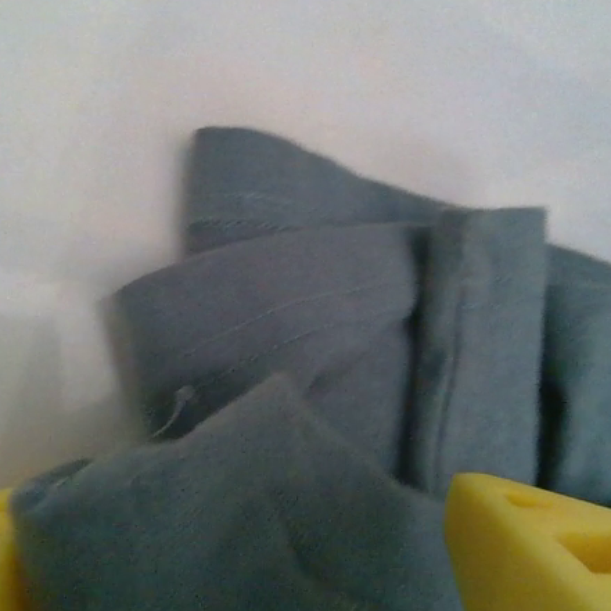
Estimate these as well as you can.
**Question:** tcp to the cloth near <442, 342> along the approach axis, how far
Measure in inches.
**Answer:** The axial distance from the jaws to the cloth near <442, 342> is 1.5 inches.

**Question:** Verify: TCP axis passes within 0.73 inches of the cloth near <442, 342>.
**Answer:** no

